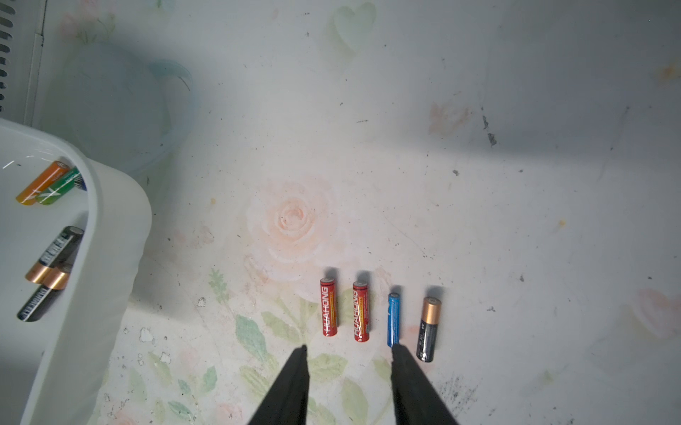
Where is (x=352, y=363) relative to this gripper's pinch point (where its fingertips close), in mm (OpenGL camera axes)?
(11, -80, -133)

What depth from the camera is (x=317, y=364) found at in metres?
0.237

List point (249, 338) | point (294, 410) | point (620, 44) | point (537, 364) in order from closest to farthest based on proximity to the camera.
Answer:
point (294, 410), point (620, 44), point (537, 364), point (249, 338)

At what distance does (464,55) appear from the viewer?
0.582ft

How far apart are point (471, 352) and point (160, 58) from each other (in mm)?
392

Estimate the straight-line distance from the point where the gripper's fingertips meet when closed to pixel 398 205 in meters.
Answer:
0.131

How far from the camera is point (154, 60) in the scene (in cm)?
24.3

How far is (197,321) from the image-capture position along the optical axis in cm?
26.5

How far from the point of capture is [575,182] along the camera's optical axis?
0.558ft

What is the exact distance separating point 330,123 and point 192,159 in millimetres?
150

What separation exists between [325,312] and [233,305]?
0.106 metres

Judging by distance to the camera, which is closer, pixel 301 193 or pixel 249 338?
pixel 301 193

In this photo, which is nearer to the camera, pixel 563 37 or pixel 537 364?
pixel 563 37

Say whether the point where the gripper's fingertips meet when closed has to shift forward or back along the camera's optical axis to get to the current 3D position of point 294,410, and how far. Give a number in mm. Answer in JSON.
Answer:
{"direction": "back", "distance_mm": 23}

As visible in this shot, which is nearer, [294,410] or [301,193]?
[294,410]

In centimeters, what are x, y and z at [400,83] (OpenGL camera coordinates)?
(4.7, 10.0, -19.0)

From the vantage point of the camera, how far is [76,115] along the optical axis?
280 millimetres

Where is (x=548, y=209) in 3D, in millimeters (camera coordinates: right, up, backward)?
(153, 6, -176)

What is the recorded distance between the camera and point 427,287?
0.204 meters

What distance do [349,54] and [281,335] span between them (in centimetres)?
25.1

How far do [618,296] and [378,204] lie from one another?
0.183 metres

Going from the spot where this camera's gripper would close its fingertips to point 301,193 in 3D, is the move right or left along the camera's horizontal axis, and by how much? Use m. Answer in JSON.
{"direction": "left", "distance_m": 0.037}

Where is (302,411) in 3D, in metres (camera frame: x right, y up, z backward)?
(-0.014, -0.066, -0.086)

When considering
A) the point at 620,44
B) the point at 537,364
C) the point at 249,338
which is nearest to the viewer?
the point at 620,44

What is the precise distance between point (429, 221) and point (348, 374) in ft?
0.514

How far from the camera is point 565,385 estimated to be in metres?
0.187

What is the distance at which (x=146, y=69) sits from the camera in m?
0.247
